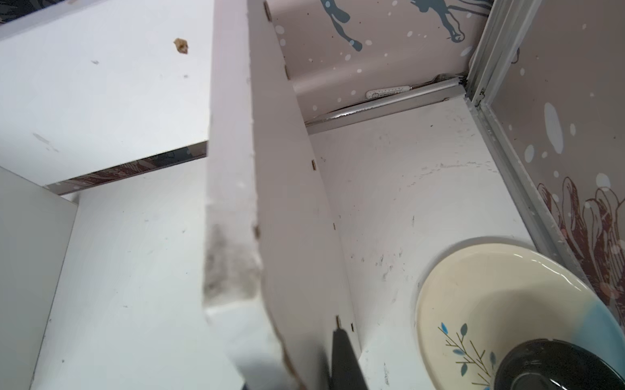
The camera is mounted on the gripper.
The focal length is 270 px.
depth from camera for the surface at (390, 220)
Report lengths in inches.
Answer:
It's about 16.6 inches away.
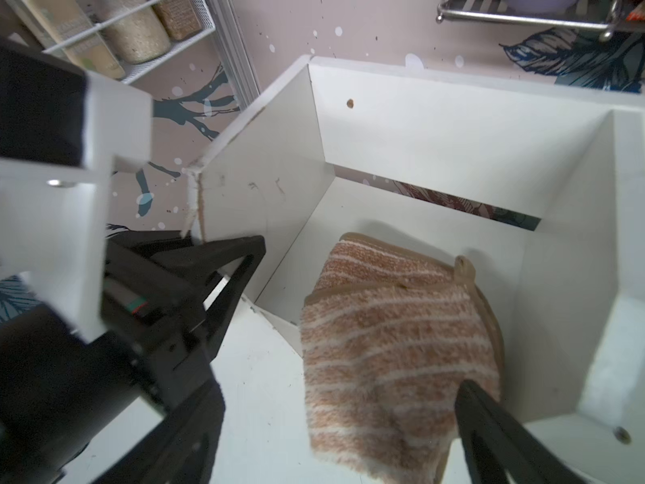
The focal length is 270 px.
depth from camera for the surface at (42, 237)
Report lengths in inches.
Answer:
It's about 3.9 inches away.
